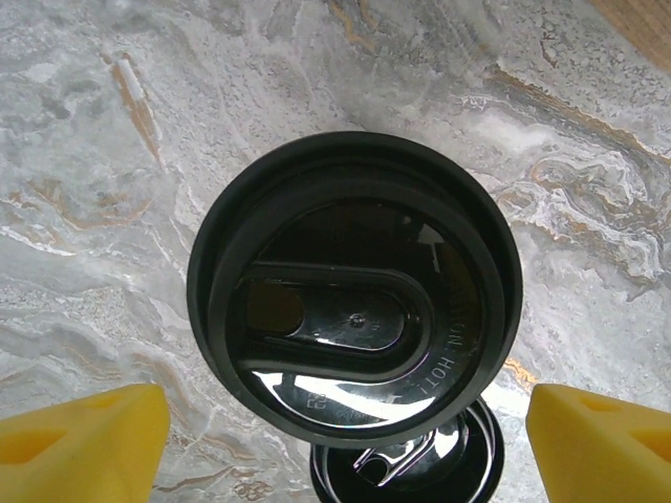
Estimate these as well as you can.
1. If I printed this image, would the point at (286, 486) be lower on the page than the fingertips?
yes
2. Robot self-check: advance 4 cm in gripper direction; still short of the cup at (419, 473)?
yes
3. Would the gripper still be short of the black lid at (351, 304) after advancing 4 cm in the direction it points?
no
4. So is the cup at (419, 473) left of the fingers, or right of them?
right
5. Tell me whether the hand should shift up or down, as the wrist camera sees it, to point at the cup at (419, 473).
down
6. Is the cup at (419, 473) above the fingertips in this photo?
no
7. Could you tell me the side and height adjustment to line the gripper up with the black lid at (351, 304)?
0.1 cm to the right, 1.8 cm up
